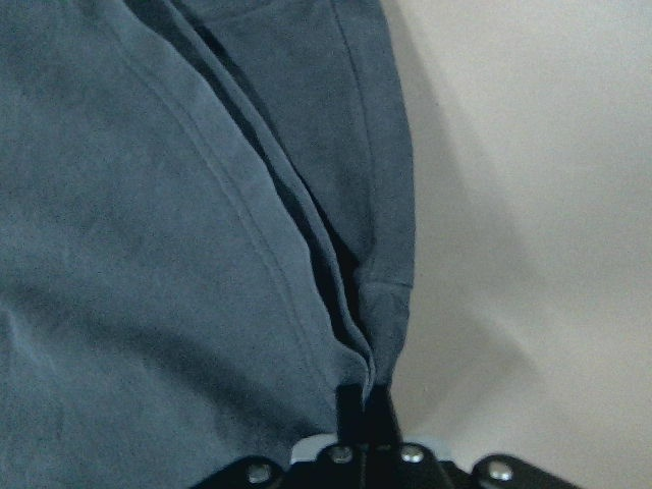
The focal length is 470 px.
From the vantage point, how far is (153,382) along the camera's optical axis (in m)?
0.172

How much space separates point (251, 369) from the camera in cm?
16.9

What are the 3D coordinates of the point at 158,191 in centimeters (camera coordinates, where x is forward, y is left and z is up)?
(17.7, 6.4, 2.0)

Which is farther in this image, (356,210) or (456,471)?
(356,210)

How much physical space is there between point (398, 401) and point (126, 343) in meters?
0.102

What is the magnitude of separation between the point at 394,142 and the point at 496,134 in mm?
38

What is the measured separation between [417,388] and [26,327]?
150 millimetres

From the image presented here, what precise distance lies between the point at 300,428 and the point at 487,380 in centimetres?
6.7

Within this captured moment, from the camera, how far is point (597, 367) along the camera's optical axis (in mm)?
157

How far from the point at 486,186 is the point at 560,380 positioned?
0.232 ft

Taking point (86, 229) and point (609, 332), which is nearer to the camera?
point (609, 332)

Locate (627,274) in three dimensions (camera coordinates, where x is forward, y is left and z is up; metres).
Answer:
(0.156, -0.100, -0.011)

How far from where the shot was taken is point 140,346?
0.175 m

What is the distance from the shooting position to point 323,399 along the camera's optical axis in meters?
0.161

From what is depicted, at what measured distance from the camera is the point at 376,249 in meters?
0.159

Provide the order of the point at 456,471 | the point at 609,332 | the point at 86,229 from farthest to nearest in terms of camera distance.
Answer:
the point at 86,229 → the point at 609,332 → the point at 456,471

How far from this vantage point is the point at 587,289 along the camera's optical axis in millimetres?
159

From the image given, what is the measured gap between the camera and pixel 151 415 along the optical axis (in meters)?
0.174

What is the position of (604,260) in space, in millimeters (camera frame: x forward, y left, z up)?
(158, -93, -6)

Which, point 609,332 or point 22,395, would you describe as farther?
point 22,395

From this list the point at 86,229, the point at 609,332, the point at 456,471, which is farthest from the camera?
the point at 86,229

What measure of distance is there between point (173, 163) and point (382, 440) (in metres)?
0.122

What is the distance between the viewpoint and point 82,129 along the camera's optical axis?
0.182 meters
